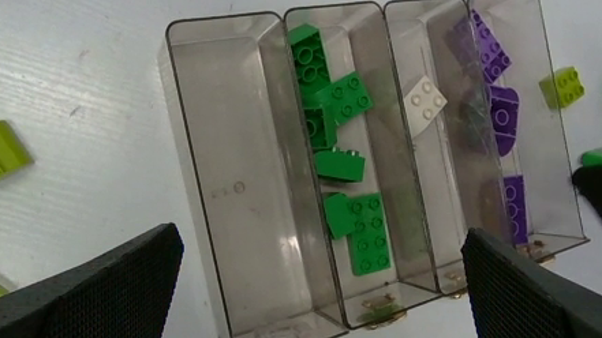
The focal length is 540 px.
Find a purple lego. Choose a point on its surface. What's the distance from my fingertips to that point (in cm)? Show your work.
Where the fingertips would meet: pixel (319, 235), depth ≈ 14.9 cm
Purple lego: pixel (513, 188), depth ≈ 48.4 cm
Forward = object depth - fingertip depth = 48.4 - 14.9 = 33.5 cm
Right of the fingertips ≈ 16.3 cm
Down from the fingertips ≈ -0.3 cm
Total distance = √(forward² + right² + down²) = √(33.5² + 16.3² + (-0.3)²) = 37.3 cm
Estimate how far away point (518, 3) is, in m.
0.469
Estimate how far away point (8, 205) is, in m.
0.343
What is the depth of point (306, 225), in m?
0.411
